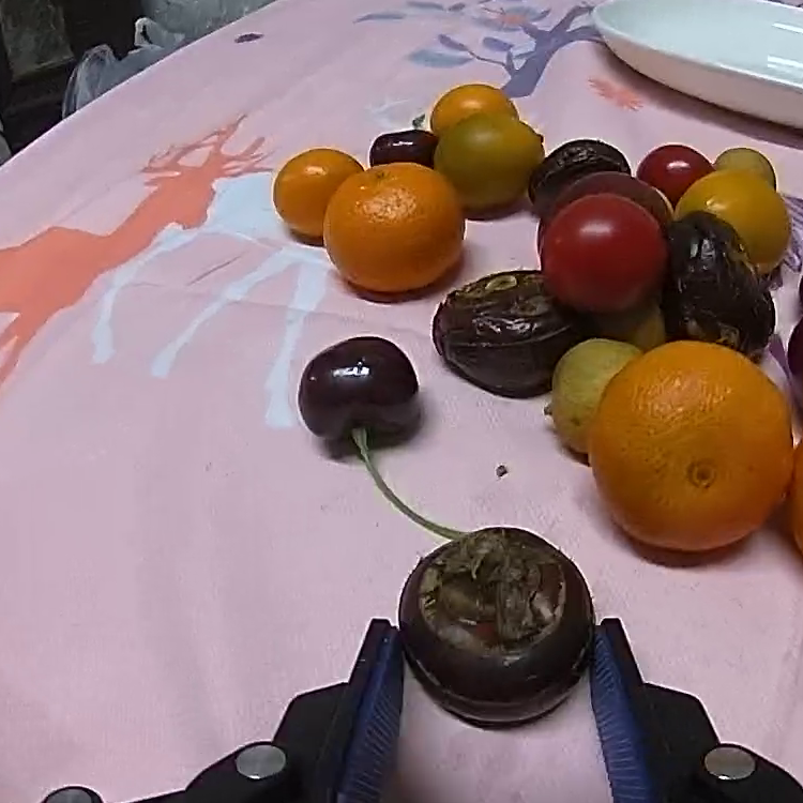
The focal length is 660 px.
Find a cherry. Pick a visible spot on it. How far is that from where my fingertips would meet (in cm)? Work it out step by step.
Where the fingertips would meet: at (503, 653), depth ≈ 12.9 cm
Cherry: at (358, 385), depth ≈ 15.3 cm
Ahead = object depth − fingertip depth = 15.3 − 12.9 = 2.4 cm
Right of the fingertips ≈ -3.4 cm
Down from the fingertips ≈ -5.7 cm
Total distance = √(ahead² + right² + down²) = √(2.4² + (-3.4)² + (-5.7)²) = 7.1 cm
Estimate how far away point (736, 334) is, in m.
0.16
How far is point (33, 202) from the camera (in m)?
0.29
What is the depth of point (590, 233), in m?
0.15
